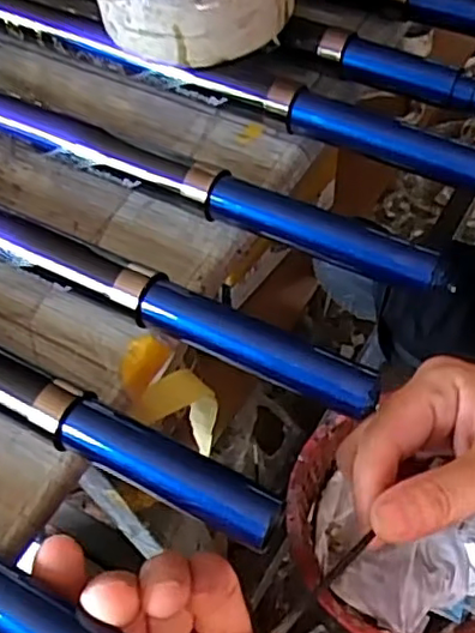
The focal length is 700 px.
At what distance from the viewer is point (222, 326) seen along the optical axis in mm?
225

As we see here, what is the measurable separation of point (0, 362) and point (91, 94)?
0.143 m

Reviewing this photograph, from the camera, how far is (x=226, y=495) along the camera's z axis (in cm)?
19.5

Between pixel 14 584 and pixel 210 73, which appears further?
pixel 210 73

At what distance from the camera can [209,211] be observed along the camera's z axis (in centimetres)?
25.8

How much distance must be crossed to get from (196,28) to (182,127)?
0.041 m

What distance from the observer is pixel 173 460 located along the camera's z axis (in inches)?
7.96

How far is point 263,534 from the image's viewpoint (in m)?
0.189

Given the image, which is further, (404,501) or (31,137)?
(31,137)

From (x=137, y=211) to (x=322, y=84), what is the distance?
100 mm

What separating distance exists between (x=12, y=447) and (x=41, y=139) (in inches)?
4.90

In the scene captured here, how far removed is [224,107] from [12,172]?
0.296 ft

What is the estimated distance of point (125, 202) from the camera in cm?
27.4

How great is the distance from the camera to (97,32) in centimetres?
30.8

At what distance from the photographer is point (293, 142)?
0.282 metres

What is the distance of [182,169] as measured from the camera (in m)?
0.260

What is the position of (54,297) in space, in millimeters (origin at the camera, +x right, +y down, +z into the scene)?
(-65, -7, 256)

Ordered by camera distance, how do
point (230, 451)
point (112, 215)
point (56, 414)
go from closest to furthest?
point (56, 414), point (112, 215), point (230, 451)

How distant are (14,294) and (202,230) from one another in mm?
71

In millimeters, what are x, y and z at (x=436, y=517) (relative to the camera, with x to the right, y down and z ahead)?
(67, 68, 231)

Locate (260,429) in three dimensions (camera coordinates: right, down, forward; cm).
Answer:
(3.6, 17.4, 107.1)

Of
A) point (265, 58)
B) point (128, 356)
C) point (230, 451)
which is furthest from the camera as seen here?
point (230, 451)

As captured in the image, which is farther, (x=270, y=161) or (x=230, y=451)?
(x=230, y=451)
